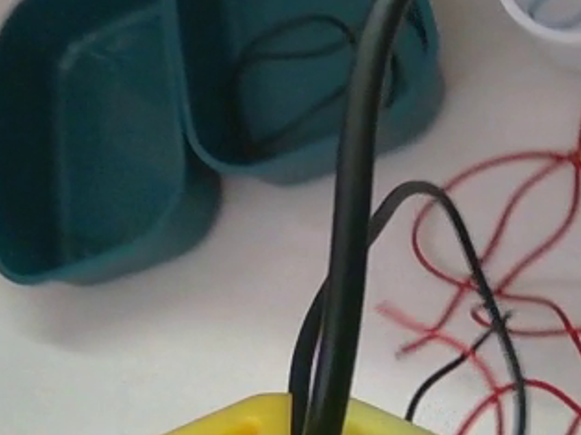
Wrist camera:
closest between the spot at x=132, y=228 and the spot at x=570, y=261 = the spot at x=570, y=261
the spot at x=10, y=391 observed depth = 54.0 centimetres
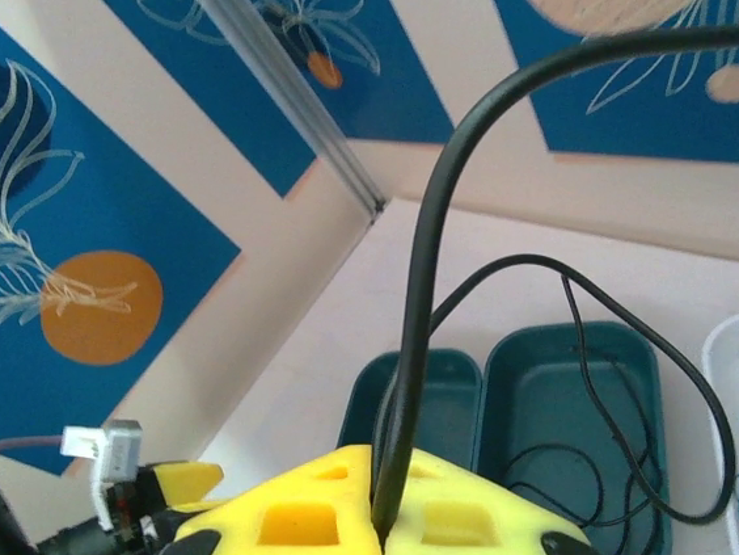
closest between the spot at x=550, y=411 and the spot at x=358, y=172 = the spot at x=550, y=411
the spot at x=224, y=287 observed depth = 82.1 centimetres
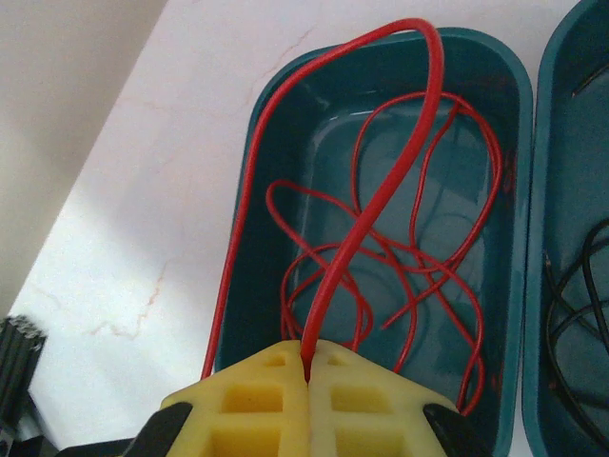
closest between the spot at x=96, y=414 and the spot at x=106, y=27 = the spot at x=96, y=414
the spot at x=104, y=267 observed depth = 39.6 centimetres
